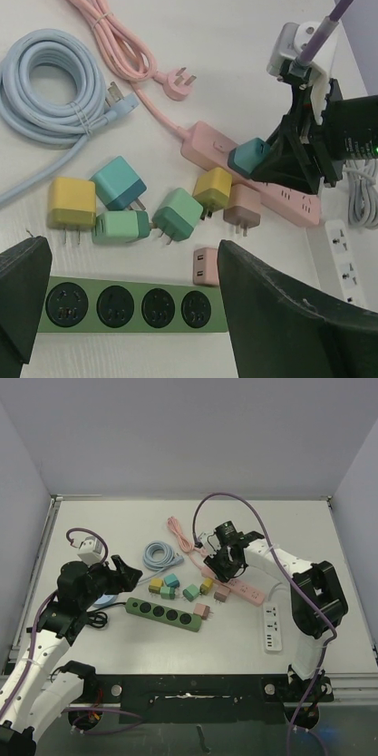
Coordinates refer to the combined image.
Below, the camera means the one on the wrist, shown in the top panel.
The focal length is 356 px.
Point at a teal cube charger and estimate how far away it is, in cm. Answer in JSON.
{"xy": [119, 182], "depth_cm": 35.5}
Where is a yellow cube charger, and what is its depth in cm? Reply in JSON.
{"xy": [72, 204], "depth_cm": 32.4}
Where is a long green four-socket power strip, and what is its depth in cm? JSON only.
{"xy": [126, 305], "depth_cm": 32.2}
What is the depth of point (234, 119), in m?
0.503
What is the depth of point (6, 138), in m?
0.336
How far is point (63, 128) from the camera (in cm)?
33.2
